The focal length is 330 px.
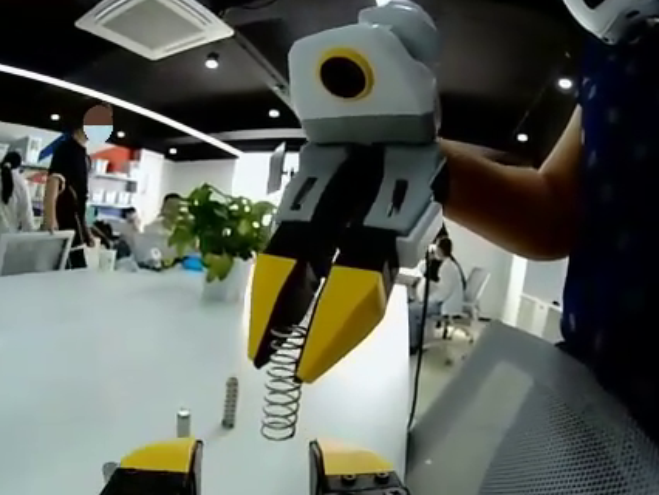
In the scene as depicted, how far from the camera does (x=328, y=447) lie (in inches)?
3.53

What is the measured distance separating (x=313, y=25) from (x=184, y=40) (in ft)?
4.244

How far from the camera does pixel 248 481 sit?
0.219 meters

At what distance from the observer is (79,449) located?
186 millimetres

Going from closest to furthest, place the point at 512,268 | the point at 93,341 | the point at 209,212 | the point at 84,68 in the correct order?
1. the point at 93,341
2. the point at 209,212
3. the point at 84,68
4. the point at 512,268

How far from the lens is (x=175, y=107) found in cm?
462.1

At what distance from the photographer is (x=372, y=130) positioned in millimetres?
171

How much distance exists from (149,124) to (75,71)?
2.327 metres

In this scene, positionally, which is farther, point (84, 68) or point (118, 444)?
point (84, 68)

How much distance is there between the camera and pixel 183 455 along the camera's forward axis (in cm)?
7.5

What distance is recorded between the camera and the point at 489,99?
3.494 metres

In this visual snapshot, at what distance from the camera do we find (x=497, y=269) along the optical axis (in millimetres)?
4840

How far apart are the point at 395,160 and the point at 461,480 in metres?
0.260

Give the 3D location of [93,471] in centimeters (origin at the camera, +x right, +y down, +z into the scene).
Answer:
(-18.7, 18.3, 16.8)

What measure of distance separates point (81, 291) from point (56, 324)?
1.042 feet

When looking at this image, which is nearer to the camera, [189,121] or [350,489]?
[350,489]

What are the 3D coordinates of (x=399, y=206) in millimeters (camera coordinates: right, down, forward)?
(33, -19, 148)

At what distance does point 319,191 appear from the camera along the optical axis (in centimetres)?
17.0

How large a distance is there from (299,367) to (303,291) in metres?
0.043

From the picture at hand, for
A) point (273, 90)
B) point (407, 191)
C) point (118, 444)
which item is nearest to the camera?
point (407, 191)

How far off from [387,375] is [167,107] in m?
5.486

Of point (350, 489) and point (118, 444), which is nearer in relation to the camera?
point (350, 489)

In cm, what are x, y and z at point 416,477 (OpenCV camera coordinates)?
(10.0, 22.0, 25.9)
